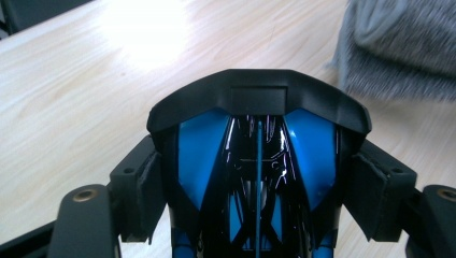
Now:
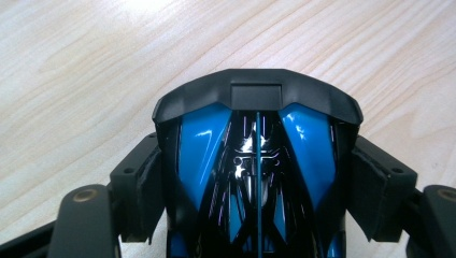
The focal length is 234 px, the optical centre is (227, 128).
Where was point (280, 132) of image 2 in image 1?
moved
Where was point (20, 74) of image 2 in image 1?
[56, 151]
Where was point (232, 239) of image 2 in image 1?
moved
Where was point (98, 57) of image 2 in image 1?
[109, 138]
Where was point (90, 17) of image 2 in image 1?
[105, 109]
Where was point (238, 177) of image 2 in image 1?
moved
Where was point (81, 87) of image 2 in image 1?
[97, 159]
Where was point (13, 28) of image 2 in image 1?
[53, 118]
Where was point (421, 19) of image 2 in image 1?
hidden
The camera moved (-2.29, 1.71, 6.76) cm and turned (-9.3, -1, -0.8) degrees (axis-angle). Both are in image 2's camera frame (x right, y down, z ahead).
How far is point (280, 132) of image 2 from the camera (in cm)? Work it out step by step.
Match in image 1: it moved, so can't triangulate
Depth by eye ≈ 7.2 cm
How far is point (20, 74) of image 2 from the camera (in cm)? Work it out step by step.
Match in image 1: (56, 151)
Lens distortion: small
With the camera's turn undone = (56, 151) rotated by (9.3, 1, 0.8) degrees = (62, 111)
Disparity in x = 62 - 20 = 42 px
Pixels from centre = 62 - 227 = -165 px
Depth = (focal length × move right - pixels from centre × move ahead) / disparity = (234 × (-2.29) - (-165) × 6.76) / 42 = (-535.86 - (-1115.4)) / 42 = 579.54 / 42 = 13.8 cm
